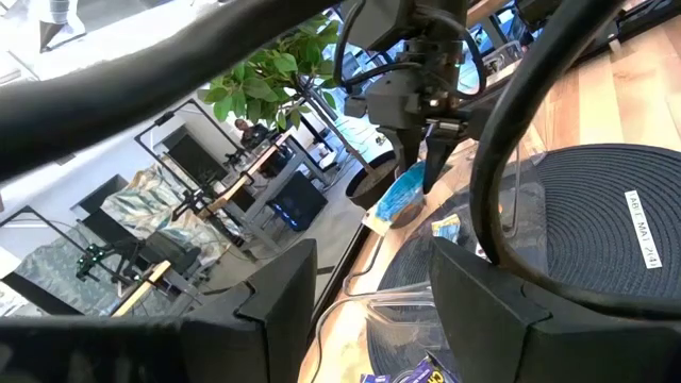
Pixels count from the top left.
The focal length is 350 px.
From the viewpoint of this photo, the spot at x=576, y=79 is 57.0cm away.
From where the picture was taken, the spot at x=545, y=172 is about 44.5cm away.
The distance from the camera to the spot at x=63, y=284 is 329.5cm.
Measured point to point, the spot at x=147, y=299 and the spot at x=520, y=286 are 345.6cm apart.
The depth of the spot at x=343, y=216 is 325.5cm.
